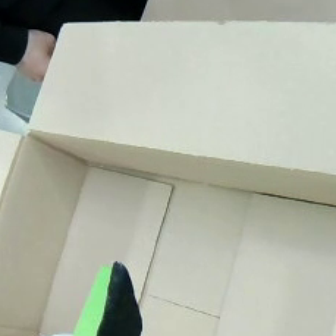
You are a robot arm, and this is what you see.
Looking at this photo, what's the depth of point column 220, row 112 in millimeters? No need to be exact. Number only. Answer: 421
Depth to the cardboard box near column 213, row 257, please. (in millimeters) No need to be exact. Number only. Answer: 505
Depth of point column 49, row 34 from the viewer in millimeters? No need to be exact. Number only. Answer: 850
Please report the distance between the lens and point column 118, row 59. (in millimeters) No need to be exact. Number only. Answer: 498
What distance is point column 118, row 298 from the camera at in millimeters? No need to be exact. Number only. Answer: 132
How far away does point column 258, row 206 sit from the point where this was shot in millimeters? No need to be exact. Number only. Answer: 493
From the camera's viewpoint, is point column 239, row 284 closer in than point column 74, row 261? Answer: Yes.
